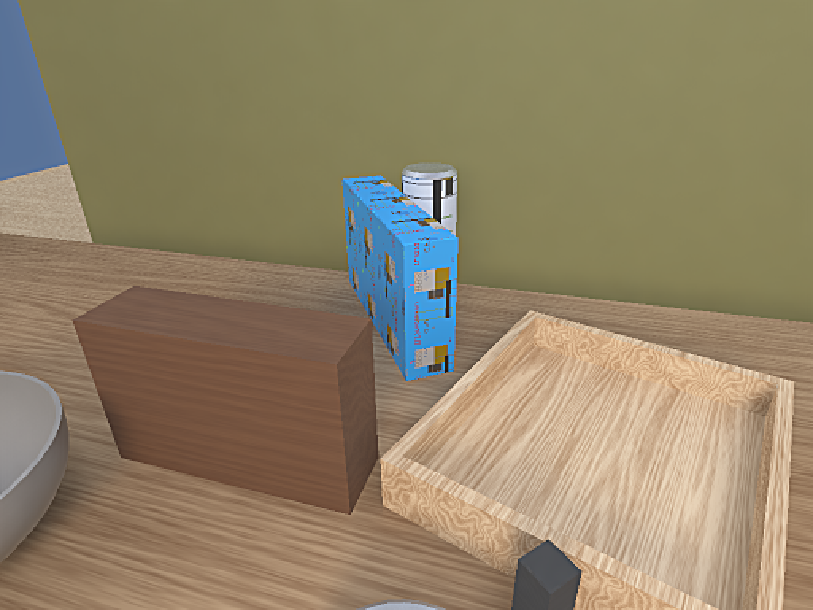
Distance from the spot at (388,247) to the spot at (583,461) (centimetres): 20 cm
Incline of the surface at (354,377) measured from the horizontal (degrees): 90°
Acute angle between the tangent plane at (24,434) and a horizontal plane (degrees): 51°
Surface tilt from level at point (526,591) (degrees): 90°
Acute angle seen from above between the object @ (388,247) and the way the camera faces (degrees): 18°
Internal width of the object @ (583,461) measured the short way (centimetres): 17 cm
